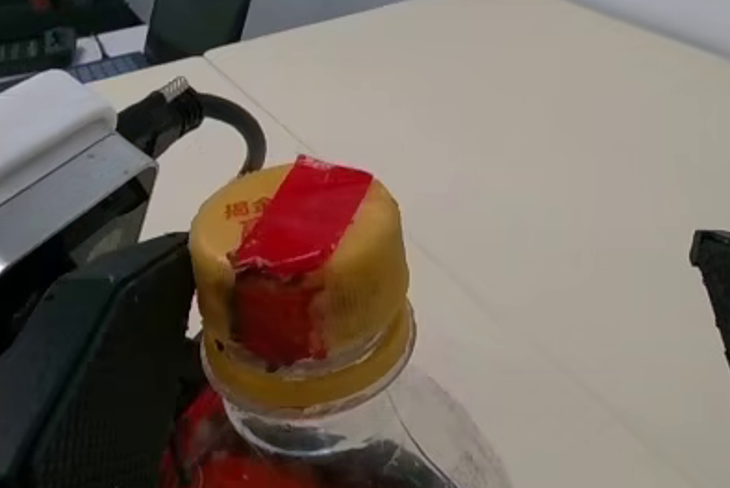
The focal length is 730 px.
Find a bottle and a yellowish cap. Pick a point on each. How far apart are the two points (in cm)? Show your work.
Bottle: at (332, 481), depth ~ 10.6 cm
Yellowish cap: at (343, 305), depth ~ 8.7 cm
Difference across the image ~ 2.9 cm
Depth difference = 10.6 - 8.7 = 1.9 cm
Straight-line distance = sqrt(difference across the image**2 + depth difference**2) = sqrt(2.9**2 + 1.9**2) = 3.5 cm
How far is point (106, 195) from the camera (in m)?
0.127
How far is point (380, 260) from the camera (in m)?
0.090
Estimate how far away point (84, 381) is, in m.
0.065
